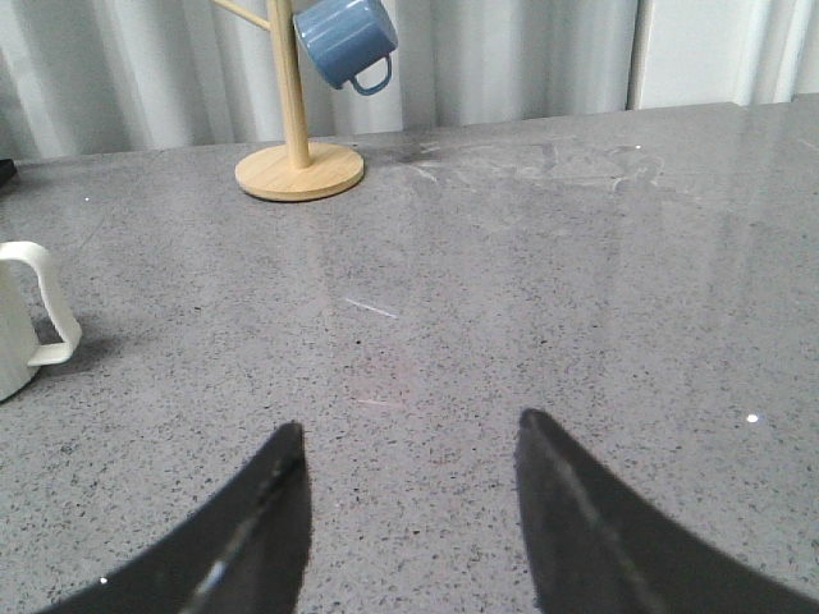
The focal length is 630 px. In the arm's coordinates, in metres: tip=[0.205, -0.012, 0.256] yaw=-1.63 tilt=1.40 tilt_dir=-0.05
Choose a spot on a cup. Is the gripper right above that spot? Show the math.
Cup: pixel (23, 354)
Spot straight below the gripper: below the picture
Gap right in the picture: about -0.235 m
Gap up in the picture: about 0.215 m
Picture right, in the arm's axes = (cos(yaw), sin(yaw)) = (cos(-1.63), sin(-1.63)) = (-0.059, -0.998)
Picture up, in the arm's axes = (-sin(yaw), cos(yaw)) = (0.998, -0.059)
Move = gap right * picture right + gap up * picture up = -0.235 * (-0.059, -0.998) + 0.215 * (0.998, -0.059) = (0.228, 0.222) m
Goal = tip + move = (0.205, -0.012) + (0.228, 0.222) = (0.433, 0.210) m
Distance to move = sqrt(0.228^2 + 0.222^2) = 0.318 m
Lined up (within 0.02 m)? 0.318 >= 0.02, so no
